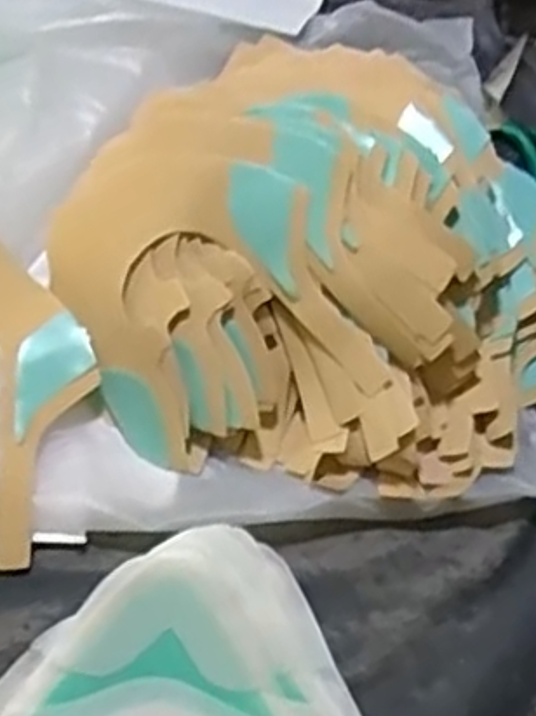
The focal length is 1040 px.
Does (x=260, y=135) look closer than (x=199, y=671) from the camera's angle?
No

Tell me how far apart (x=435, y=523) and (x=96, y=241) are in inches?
9.80

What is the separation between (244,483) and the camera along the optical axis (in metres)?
0.587

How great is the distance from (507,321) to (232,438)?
0.177 m

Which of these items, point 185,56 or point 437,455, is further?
point 185,56

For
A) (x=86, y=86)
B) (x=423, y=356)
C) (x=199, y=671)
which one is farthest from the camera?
(x=86, y=86)

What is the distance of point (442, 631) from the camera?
0.556m

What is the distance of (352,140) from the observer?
57.6 centimetres

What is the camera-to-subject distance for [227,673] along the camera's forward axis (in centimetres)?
50.8

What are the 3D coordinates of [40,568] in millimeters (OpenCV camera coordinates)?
(-123, 114, 566)

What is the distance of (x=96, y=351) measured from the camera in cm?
59.4

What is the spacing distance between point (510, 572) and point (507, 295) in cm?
16.5

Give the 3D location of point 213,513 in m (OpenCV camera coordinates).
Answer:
(-0.030, 0.084, 0.566)

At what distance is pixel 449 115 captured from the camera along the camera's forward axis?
60.3 cm

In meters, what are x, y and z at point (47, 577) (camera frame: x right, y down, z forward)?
(-0.119, 0.118, 0.565)

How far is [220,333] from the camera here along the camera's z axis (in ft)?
1.895

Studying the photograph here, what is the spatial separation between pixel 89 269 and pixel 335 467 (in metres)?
0.179

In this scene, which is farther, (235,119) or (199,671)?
(235,119)

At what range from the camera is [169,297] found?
576 mm

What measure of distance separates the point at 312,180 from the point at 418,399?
13.4cm

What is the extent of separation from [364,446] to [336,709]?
0.143m

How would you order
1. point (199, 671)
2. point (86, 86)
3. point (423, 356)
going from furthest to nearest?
point (86, 86), point (423, 356), point (199, 671)

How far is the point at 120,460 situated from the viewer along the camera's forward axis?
1.978ft
